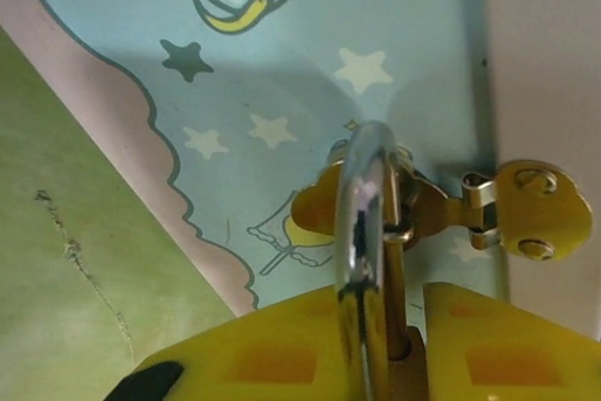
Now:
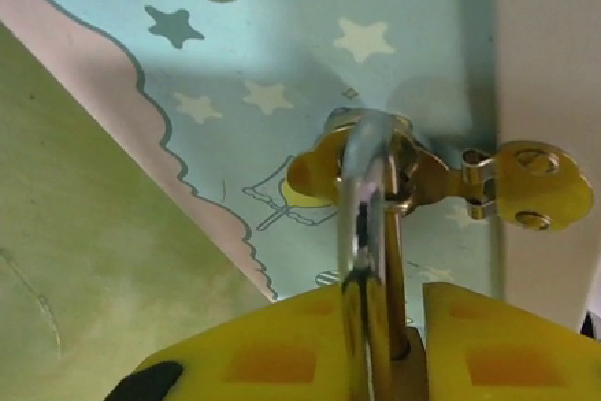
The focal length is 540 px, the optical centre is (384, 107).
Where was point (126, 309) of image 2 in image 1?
[182, 325]
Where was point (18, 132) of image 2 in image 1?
[101, 180]
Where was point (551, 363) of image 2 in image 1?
on the gripper
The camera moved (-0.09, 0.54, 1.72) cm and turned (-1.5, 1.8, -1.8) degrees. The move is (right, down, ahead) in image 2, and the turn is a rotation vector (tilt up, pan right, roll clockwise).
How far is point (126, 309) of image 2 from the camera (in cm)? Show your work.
Match in image 1: (182, 325)
Lens distortion: small
Without the rotation = (182, 325) rotated by (1.5, -1.8, 1.8) degrees = (158, 305)
Disparity in x = 158 - 126 = 32 px
Pixels from centre = 158 - 384 = -226 px
Depth = (focal length * move right - pixels from centre * move ahead) / disparity = (540 * (-0.09) - (-226) * 1.72) / 32 = (-48.6 - (-388.72)) / 32 = 340.12 / 32 = 10.6 cm
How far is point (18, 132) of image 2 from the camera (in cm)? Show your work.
Match in image 1: (101, 180)
Lens distortion: small
Without the rotation = (101, 180) rotated by (1.5, -1.8, 1.8) degrees = (78, 157)
Disparity in x = 78 - 18 = 60 px
Pixels from centre = 78 - 384 = -306 px
Depth = (focal length * move right - pixels from centre * move ahead) / disparity = (540 * (-0.09) - (-306) * 1.72) / 60 = (-48.6 - (-526.32)) / 60 = 477.72 / 60 = 8.0 cm
